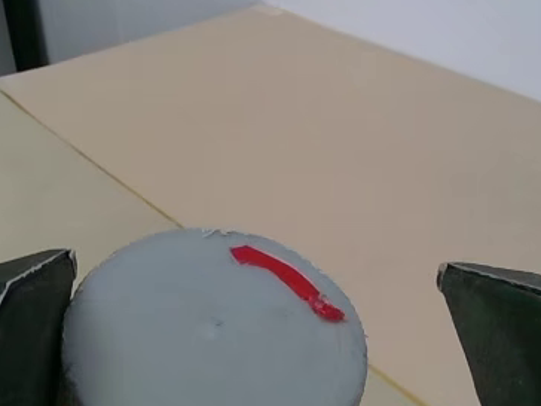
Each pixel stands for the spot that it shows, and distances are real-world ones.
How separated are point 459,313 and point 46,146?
46.5 cm

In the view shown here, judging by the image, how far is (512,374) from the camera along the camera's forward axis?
0.082 metres

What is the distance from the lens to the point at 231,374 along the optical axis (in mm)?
77

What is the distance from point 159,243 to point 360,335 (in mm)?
35

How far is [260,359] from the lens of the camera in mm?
79

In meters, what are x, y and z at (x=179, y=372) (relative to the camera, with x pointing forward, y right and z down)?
(0.076, -0.012, 0.023)

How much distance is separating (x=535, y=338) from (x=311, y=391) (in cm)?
3.0

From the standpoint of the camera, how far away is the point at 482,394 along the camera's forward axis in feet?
0.292

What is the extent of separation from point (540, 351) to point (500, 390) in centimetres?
1.1

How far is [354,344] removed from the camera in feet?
0.280

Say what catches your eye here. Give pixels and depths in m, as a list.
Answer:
- lid (214, 347): 0.080 m

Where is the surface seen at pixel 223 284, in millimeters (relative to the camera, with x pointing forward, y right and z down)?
(89, -7, 13)

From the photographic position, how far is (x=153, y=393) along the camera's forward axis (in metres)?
0.074

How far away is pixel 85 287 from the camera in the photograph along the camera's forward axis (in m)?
0.086

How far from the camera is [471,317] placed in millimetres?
91
